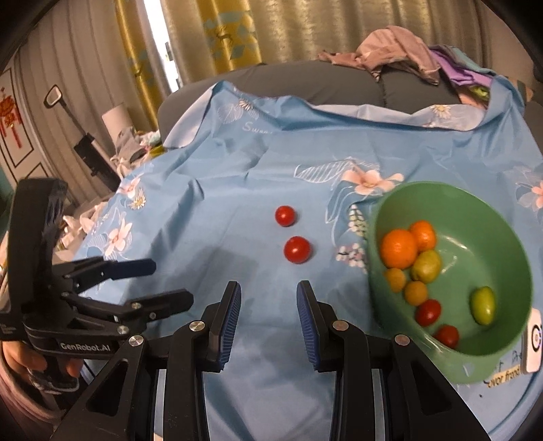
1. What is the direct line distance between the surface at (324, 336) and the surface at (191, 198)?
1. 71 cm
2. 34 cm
2.
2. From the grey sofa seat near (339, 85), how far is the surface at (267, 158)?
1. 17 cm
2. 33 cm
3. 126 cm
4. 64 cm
2.
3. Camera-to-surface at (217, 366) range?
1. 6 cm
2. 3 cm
1.
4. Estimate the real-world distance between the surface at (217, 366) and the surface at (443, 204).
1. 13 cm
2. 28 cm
2.
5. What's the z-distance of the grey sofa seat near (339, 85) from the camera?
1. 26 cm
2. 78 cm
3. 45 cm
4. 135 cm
3.
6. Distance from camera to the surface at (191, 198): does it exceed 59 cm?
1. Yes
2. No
2.
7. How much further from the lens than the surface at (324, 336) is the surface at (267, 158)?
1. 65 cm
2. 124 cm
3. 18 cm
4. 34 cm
4.
